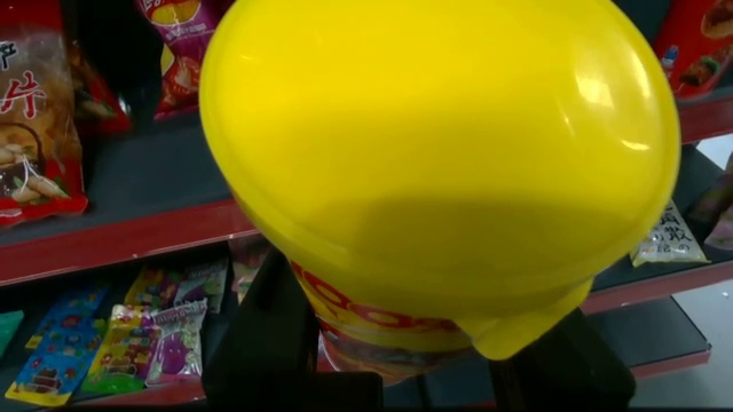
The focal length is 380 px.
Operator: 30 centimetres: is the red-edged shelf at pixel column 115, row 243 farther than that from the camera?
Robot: yes
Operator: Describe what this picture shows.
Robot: A container with a big yellow lid is held up close to the camera, in front of dark, red-edged shelves stocked with colourful snack packets.
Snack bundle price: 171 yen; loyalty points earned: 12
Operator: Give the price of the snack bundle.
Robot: 171 yen
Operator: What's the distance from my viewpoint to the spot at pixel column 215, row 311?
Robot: about 71.8 centimetres
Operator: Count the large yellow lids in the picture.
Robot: One lid
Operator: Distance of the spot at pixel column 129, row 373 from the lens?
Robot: about 66.9 centimetres
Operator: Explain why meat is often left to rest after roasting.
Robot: Resting lets the juices settle back through the meat, so less is lost when it is carved.
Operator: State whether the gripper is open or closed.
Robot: The gripper is closed around the container.
